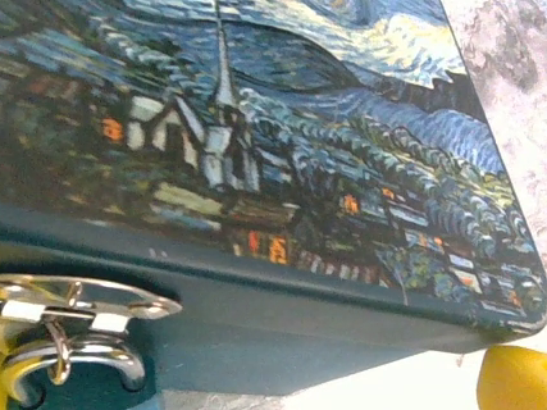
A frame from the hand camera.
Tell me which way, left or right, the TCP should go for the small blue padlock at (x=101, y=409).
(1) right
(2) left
2
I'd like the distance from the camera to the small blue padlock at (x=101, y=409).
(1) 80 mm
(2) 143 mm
1
